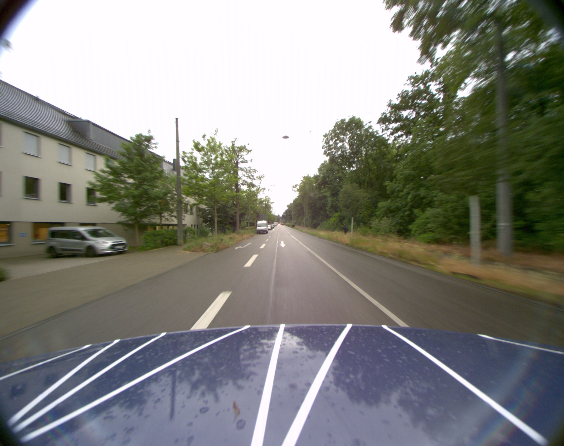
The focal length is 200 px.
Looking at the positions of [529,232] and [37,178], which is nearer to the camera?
[529,232]

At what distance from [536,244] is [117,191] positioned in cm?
2426

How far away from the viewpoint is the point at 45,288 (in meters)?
5.83

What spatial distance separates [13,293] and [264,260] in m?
7.72

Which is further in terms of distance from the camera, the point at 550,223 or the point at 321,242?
the point at 321,242

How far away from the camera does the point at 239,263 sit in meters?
9.06

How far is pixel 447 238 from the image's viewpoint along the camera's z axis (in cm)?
1321

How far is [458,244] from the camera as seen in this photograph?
12.4m

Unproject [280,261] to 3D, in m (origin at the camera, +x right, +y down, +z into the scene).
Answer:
(-0.14, 1.64, 9.09)

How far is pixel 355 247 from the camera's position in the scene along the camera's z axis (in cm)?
1339

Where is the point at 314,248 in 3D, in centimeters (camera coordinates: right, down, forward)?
(218, 163, 1384)

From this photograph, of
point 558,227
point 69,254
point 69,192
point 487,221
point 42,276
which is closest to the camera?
point 42,276

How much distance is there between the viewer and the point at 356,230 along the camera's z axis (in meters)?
29.5

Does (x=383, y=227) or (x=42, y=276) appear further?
(x=383, y=227)

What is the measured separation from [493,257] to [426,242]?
4.97m

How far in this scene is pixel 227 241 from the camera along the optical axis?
16.9m

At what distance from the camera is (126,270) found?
812cm

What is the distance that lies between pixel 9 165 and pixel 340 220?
38.6 m

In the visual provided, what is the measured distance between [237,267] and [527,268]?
36.6 feet

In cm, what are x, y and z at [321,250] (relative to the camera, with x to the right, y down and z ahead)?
(246, 163, 1281)

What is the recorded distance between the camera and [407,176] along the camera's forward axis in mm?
20274

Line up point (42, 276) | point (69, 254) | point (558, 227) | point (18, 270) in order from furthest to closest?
point (69, 254) > point (18, 270) > point (558, 227) > point (42, 276)

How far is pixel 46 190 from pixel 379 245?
2172 centimetres
